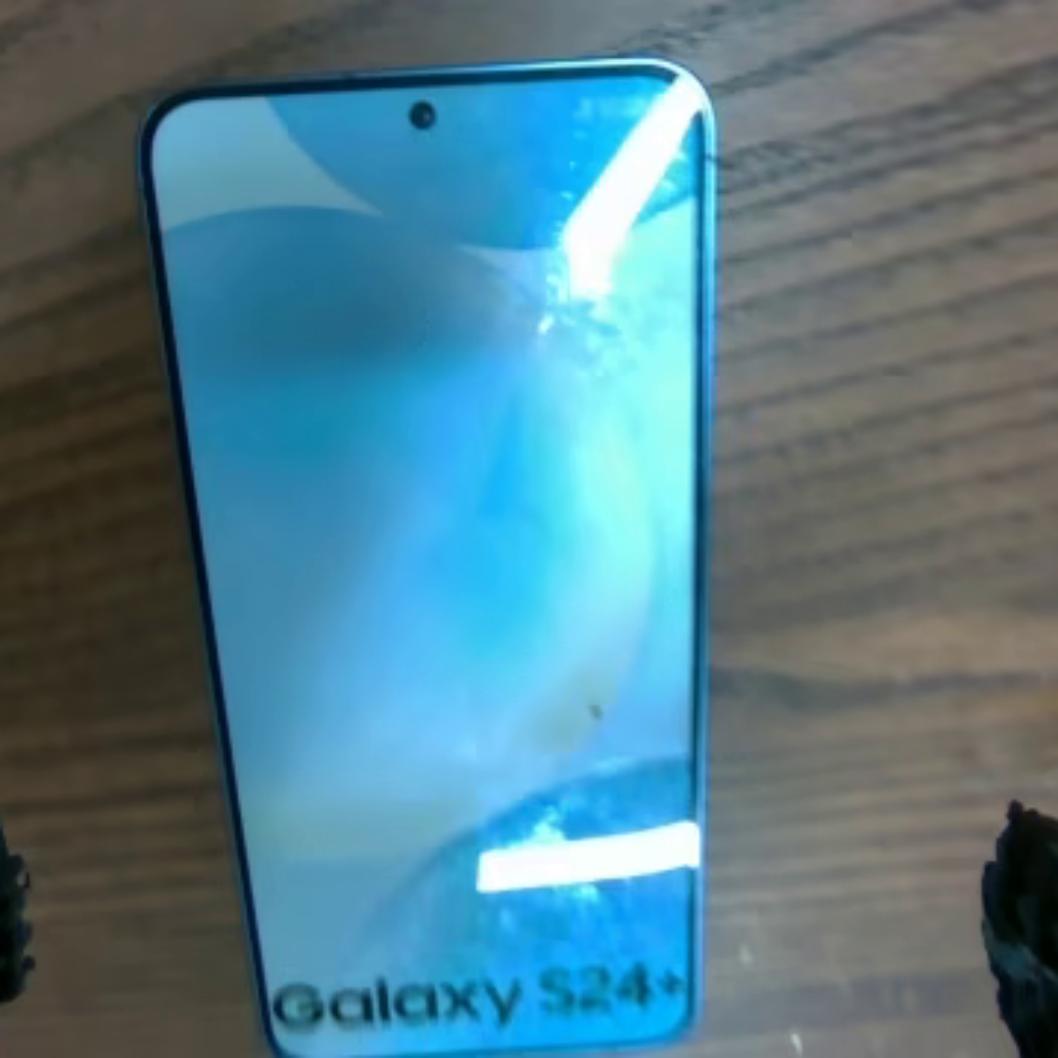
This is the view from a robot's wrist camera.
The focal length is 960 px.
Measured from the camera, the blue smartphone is 0.130 metres away.
